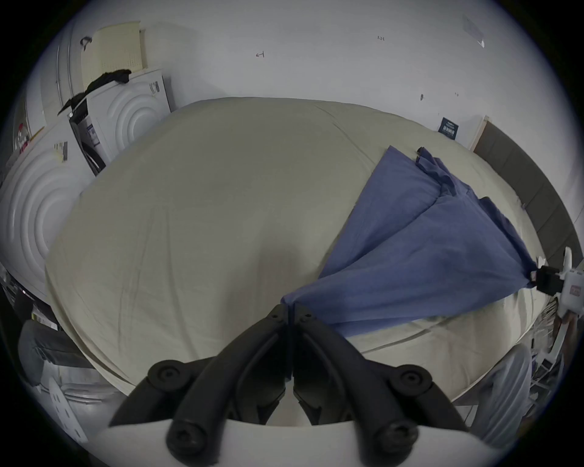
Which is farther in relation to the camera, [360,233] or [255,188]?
[255,188]

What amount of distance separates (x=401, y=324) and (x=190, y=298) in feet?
0.737

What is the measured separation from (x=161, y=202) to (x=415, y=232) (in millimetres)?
387

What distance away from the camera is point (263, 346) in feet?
0.220

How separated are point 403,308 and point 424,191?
23.6 cm

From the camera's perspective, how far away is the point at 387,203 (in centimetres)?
23.6

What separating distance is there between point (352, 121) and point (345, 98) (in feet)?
1.622

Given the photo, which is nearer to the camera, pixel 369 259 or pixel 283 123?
pixel 369 259

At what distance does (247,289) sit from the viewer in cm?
16.0

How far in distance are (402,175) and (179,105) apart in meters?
1.344

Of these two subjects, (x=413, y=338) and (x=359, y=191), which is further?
(x=359, y=191)

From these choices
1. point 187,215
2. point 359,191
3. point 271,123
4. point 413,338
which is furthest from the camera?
point 271,123

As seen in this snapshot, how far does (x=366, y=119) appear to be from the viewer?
519 mm

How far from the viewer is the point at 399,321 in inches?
5.72

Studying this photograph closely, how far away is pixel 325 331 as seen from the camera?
0.076 m

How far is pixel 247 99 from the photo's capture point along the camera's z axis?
0.683 m

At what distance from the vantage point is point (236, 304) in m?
0.150

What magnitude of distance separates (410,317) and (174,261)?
0.901 feet

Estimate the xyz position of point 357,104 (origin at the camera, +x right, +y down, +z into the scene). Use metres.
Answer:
(0.359, -0.720, 0.737)

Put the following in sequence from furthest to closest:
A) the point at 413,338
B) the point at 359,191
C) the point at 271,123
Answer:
the point at 271,123 > the point at 359,191 > the point at 413,338

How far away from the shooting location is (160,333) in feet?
0.401

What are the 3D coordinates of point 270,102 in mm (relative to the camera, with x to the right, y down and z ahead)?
(-96, -573, 607)

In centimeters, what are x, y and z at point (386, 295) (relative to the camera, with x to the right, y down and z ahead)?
(9.6, 6.3, 15.3)
